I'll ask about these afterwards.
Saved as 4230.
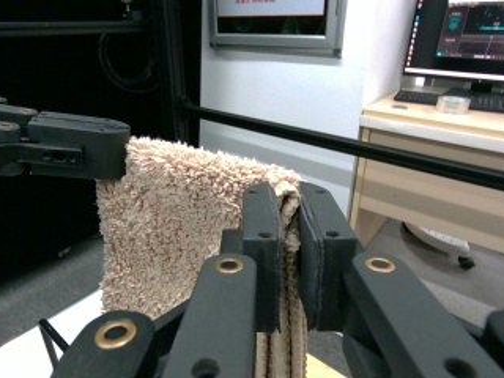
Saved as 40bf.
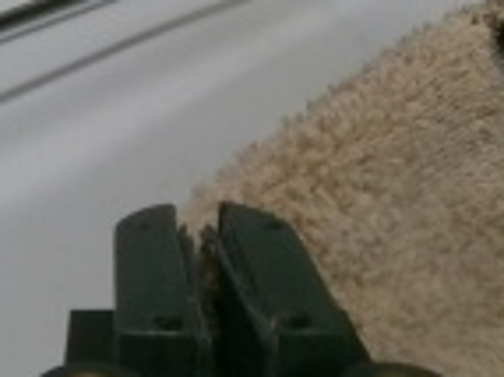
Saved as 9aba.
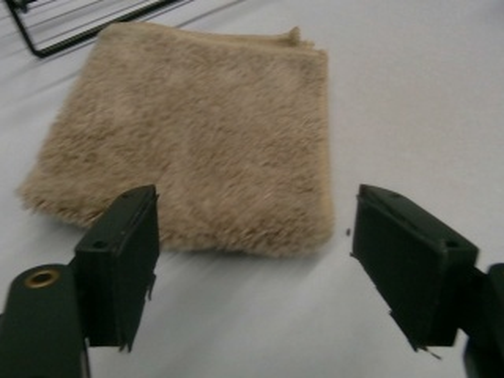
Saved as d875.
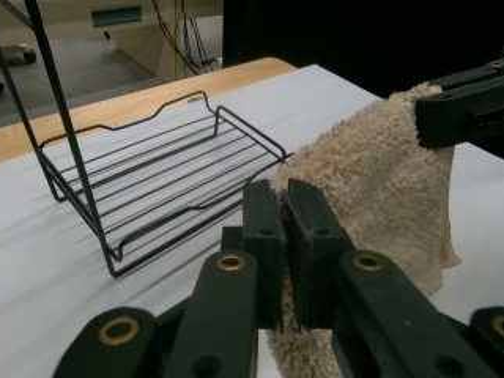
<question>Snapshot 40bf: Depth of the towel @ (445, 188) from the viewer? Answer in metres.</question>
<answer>approx. 0.151 metres</answer>
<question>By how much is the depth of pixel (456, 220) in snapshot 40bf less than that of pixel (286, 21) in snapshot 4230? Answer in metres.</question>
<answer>1.140 metres</answer>
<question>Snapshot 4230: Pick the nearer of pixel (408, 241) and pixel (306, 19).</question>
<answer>pixel (306, 19)</answer>
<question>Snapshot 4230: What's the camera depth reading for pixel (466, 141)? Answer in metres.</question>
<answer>approx. 1.055 metres</answer>
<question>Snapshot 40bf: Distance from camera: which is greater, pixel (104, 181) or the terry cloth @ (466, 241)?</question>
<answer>pixel (104, 181)</answer>
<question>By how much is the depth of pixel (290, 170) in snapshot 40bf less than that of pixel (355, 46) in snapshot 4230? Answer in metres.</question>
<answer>1.050 metres</answer>
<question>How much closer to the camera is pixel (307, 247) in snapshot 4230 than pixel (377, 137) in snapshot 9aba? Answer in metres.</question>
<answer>0.109 metres</answer>
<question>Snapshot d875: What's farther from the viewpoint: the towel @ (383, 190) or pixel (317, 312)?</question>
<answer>the towel @ (383, 190)</answer>
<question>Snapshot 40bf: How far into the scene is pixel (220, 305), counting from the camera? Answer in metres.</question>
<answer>approx. 0.093 metres</answer>
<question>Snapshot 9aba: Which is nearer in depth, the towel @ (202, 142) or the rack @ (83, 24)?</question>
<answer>the towel</answer>
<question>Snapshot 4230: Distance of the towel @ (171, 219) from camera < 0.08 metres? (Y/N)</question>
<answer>N</answer>
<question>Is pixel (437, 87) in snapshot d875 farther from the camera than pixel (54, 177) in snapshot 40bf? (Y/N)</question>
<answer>N</answer>
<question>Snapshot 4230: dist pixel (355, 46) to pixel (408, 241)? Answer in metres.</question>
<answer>approx. 1.050 metres</answer>
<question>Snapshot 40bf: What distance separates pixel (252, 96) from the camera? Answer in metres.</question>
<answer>approx. 0.246 metres</answer>
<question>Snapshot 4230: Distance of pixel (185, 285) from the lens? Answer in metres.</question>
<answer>approx. 0.177 metres</answer>
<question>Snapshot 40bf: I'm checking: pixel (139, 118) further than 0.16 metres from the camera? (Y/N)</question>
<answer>Y</answer>
